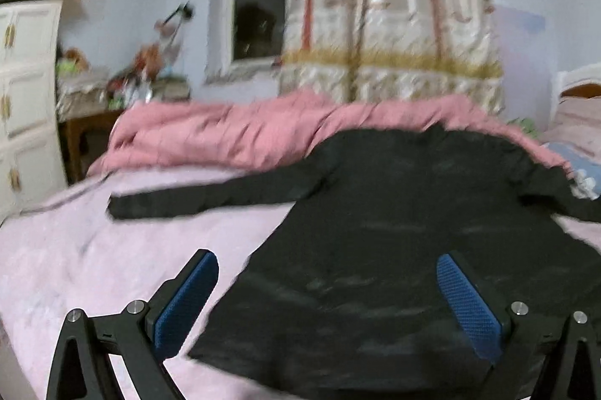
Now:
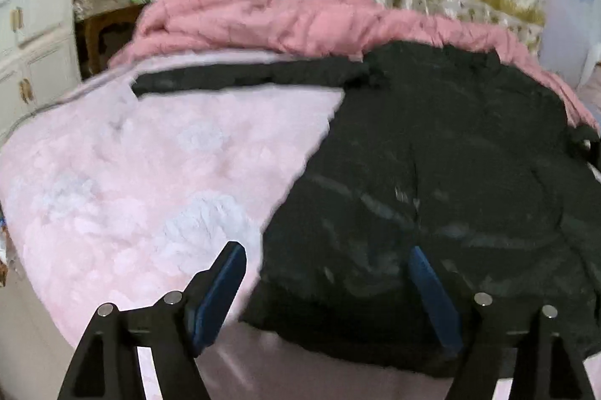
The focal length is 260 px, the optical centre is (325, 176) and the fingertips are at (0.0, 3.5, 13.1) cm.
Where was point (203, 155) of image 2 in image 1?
[142, 289]
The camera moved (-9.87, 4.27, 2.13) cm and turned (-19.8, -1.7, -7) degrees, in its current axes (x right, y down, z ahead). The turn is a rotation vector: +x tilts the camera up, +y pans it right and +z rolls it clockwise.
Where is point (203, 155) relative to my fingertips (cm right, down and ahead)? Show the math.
Match in image 1: (142, 289)
Lens distortion: too large to triangulate
Depth ~ 24.6 cm
Right of the camera ~ -12.5 cm
Down from the camera ~ -2.1 cm
Offset = (right, down, depth) - fingertips = (-12.5, -2.1, 24.6) - (0.0, 3.5, 13.1) = (-12.5, -5.6, 11.5) cm
If I closed now, would that point be between the fingertips? no
